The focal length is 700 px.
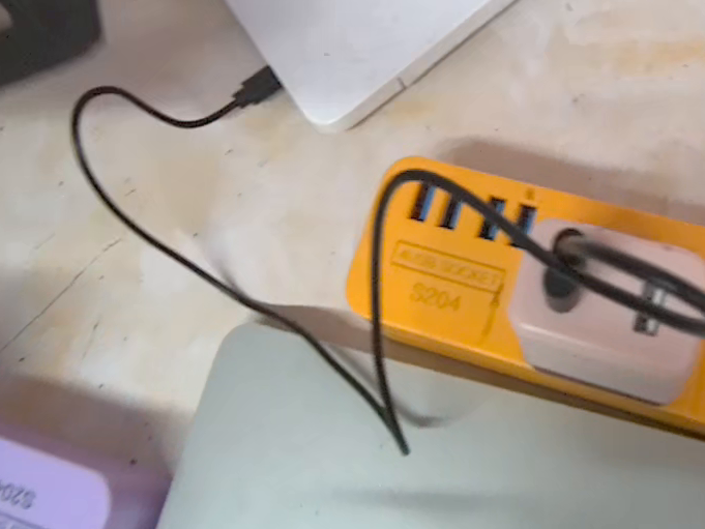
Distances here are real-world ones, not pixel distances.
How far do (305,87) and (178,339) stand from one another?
3.64 inches

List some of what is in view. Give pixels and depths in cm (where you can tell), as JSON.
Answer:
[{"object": "pink adapter", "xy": [593, 362]}, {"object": "purple power strip", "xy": [13, 523], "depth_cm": 22.3}]

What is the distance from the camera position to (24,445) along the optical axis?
23.0 centimetres

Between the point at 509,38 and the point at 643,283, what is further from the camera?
the point at 509,38

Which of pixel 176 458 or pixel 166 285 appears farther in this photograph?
pixel 166 285

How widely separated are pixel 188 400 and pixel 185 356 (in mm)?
14

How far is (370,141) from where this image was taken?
25.6 centimetres

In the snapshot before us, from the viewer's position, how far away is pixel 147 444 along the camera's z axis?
0.822ft

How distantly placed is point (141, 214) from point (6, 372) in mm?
68

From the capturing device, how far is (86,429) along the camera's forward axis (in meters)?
0.26

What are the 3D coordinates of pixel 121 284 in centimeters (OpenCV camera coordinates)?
(-7.8, 0.7, 27.3)

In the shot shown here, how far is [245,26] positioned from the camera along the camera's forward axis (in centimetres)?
27.3

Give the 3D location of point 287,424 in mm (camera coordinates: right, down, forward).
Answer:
(-18, 46, 221)

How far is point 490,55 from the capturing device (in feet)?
0.82

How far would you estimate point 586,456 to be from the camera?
0.18 meters

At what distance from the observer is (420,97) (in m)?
0.25

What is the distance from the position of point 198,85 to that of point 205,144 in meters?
0.03

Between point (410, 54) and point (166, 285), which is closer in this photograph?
point (410, 54)
